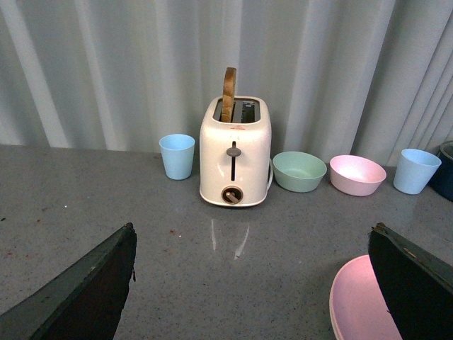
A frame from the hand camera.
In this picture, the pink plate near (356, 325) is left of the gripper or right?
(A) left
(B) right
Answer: B
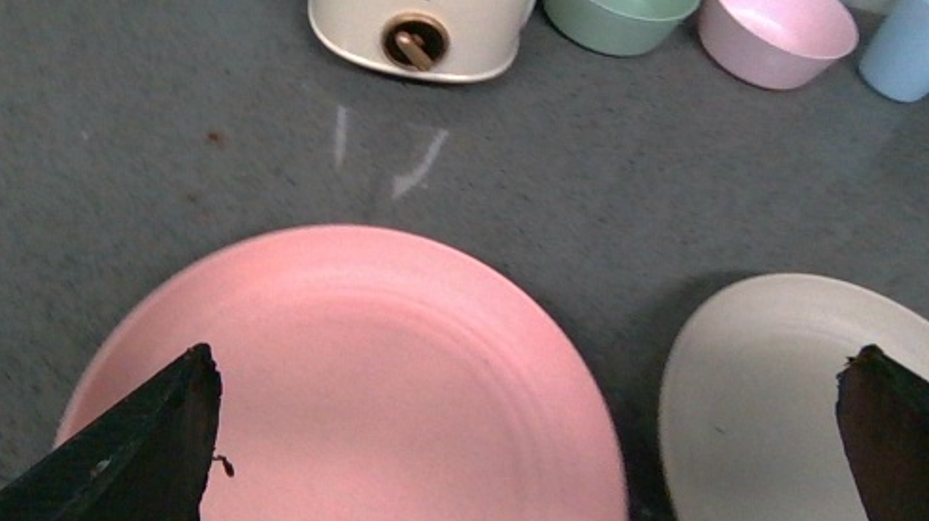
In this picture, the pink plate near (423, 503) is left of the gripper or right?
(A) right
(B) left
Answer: B
